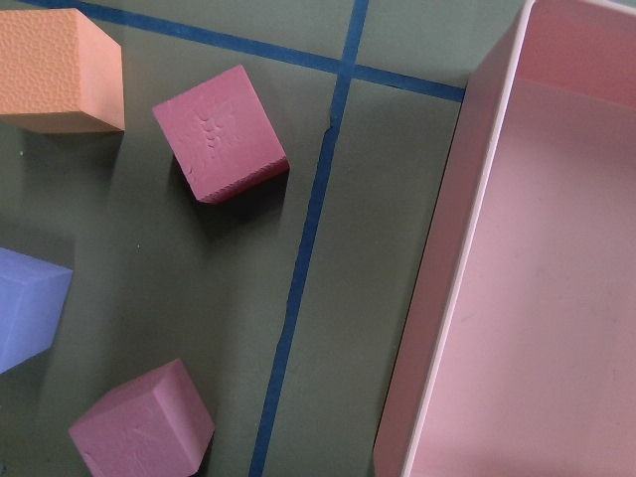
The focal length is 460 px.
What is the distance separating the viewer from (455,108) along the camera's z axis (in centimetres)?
33.4

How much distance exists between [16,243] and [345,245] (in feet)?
0.786

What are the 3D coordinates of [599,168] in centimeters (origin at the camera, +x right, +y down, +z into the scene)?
(20.6, -5.0, 33.7)

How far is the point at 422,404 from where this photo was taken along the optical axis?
24.0cm

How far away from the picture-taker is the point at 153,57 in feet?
1.076

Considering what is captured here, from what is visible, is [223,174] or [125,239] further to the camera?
[125,239]

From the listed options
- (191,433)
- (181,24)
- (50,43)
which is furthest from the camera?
(181,24)

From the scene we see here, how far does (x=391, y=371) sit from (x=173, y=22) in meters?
0.299

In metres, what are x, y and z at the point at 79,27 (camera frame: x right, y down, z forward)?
(-0.141, -0.124, 0.271)

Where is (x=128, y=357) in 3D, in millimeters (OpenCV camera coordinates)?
(-141, 89, 340)

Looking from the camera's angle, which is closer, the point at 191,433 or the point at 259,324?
the point at 191,433

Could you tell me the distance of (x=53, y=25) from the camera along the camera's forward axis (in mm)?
268

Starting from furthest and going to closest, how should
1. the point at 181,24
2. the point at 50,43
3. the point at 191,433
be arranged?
the point at 181,24
the point at 191,433
the point at 50,43

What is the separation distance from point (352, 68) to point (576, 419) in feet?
1.026

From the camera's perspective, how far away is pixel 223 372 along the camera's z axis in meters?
0.342

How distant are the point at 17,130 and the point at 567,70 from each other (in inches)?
15.16

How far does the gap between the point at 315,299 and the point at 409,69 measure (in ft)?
0.595

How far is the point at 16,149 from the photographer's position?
33.0 centimetres

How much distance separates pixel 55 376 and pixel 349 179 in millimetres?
262

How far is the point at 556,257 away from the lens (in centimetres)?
34.0

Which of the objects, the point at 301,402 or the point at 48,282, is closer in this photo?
the point at 48,282

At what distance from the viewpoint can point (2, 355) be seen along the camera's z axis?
27.6 centimetres

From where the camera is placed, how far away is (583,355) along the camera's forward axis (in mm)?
345
